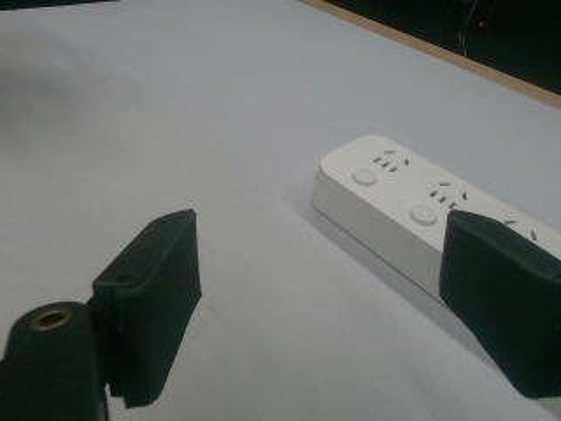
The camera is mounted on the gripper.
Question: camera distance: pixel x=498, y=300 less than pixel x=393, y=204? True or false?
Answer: true

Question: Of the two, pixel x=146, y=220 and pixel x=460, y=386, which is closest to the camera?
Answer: pixel x=460, y=386

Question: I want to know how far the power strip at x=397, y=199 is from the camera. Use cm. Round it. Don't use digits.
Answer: twenty-two centimetres

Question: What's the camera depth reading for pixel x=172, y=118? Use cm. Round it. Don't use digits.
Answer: thirty-two centimetres

